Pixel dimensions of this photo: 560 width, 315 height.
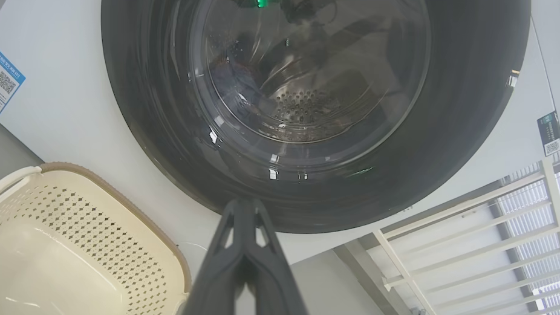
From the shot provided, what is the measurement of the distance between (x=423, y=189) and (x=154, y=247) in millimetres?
420

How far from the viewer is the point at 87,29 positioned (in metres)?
0.363

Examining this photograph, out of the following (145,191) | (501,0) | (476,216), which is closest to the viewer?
(501,0)

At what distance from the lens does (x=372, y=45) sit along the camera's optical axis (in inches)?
14.84

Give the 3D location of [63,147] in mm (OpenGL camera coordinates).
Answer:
(-353, 17, -450)

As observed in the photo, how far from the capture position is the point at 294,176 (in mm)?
452

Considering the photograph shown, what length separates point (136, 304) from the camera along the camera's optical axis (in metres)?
0.475

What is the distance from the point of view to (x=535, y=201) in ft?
5.076

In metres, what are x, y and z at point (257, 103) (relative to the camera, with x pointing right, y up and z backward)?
(-0.031, 0.076, -0.421)

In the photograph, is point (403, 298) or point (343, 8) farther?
point (403, 298)

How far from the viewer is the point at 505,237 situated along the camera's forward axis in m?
1.693

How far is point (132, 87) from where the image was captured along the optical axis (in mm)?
368

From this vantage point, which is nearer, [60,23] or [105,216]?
[60,23]

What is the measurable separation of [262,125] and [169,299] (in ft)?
1.028

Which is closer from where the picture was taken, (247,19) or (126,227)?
(247,19)

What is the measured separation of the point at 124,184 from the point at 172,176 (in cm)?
12.0

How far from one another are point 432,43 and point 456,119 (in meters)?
0.096

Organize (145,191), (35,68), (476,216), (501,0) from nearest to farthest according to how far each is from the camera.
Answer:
(501,0), (35,68), (145,191), (476,216)

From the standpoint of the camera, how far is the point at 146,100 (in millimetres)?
377

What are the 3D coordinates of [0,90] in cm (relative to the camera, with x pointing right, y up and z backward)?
(-42.3, 10.4, -40.6)

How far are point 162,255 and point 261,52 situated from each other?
0.356 m

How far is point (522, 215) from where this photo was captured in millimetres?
1582

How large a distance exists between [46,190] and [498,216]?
1.965 m
